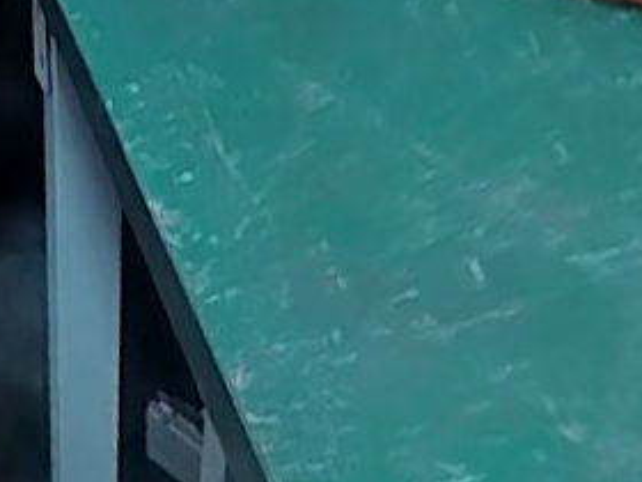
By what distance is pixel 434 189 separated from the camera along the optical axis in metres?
0.36

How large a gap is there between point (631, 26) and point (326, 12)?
10.5 cm

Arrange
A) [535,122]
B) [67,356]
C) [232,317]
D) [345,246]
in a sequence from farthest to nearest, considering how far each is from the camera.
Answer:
1. [67,356]
2. [535,122]
3. [345,246]
4. [232,317]

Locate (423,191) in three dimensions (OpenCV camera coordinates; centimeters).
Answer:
(2.7, -1.3, 35.7)

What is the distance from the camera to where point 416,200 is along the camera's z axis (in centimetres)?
35.1

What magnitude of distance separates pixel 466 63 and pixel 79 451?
57.8cm

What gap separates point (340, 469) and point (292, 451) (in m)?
0.01

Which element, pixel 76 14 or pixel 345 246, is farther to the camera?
pixel 76 14

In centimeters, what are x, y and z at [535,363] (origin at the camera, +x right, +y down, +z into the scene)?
(4.7, 2.7, 30.1)

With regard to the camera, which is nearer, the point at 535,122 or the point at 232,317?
the point at 232,317

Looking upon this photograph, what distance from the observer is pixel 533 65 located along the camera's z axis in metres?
0.43

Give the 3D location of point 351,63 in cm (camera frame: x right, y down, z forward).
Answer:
(0.9, -5.6, 41.7)

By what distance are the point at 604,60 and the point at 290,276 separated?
0.17m

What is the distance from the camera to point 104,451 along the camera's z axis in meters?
0.93

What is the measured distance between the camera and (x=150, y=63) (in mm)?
403

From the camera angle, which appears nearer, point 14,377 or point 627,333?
point 627,333

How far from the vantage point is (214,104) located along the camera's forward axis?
1.266ft

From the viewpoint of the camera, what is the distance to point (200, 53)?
16.30 inches

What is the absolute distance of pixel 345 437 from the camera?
0.27 m

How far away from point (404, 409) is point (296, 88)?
0.14 m

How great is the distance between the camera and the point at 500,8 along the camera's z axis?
0.48 meters

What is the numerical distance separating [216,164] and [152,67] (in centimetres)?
6.0

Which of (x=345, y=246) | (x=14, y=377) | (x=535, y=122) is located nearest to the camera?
(x=345, y=246)
